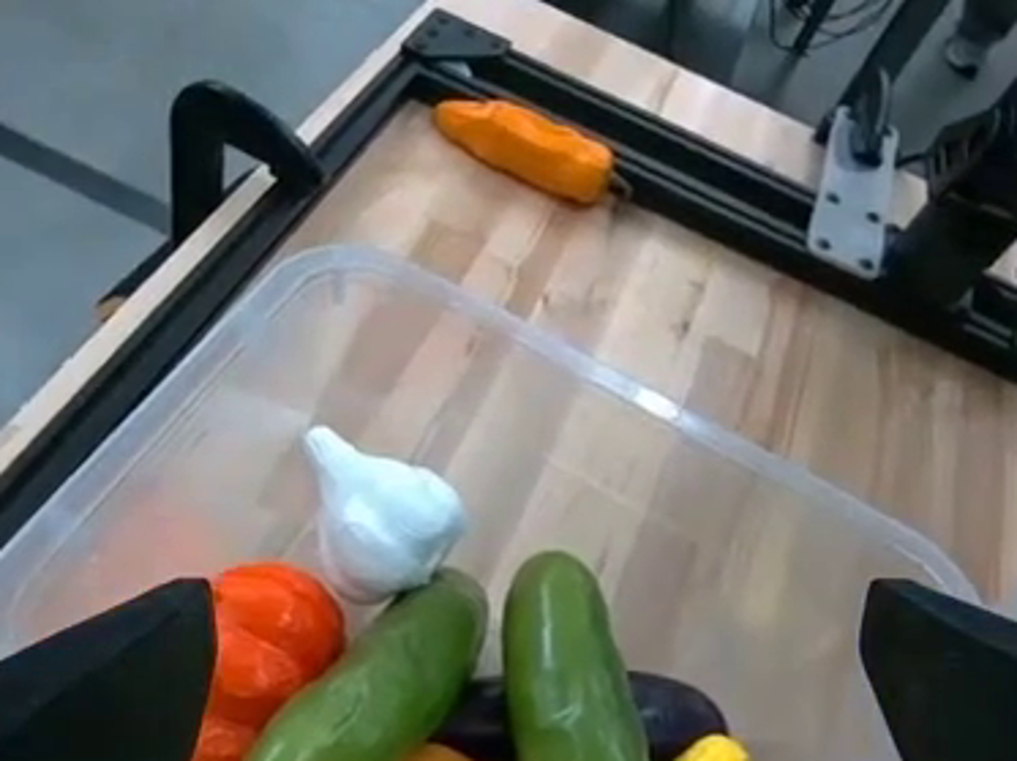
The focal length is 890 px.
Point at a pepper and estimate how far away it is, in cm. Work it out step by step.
Location: (503, 132)
Edges: (440, 104), (610, 184)
Apparent size = √((610 − 440)² + (184 − 104)²) = 188 px
True size ≈ 12.2 cm
Depth = focal length × true size / apparent size = 890 × 12.2 / 188 = 57.8 cm
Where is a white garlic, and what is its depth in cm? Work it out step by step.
Location: (393, 522)
Edges: (319, 518), (460, 500)
Apparent size = √((460 − 319)² + (518 − 500)²) = 142 px
True size ≈ 5.1 cm
Depth = focal length × true size / apparent size = 890 × 5.1 / 142 = 32.0 cm
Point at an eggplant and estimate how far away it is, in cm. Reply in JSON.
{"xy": [677, 710], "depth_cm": 34.9}
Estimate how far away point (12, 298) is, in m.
1.47
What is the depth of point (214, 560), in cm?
38.3
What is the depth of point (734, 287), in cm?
56.6
